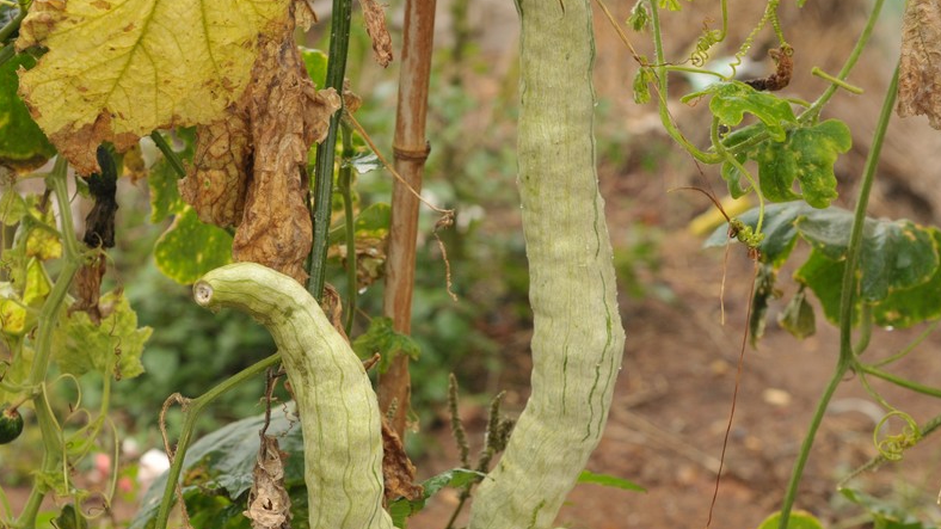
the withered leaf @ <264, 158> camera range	117 cm
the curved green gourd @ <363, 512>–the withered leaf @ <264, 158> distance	24 cm
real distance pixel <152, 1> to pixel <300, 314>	21 cm
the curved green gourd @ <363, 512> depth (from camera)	112 cm
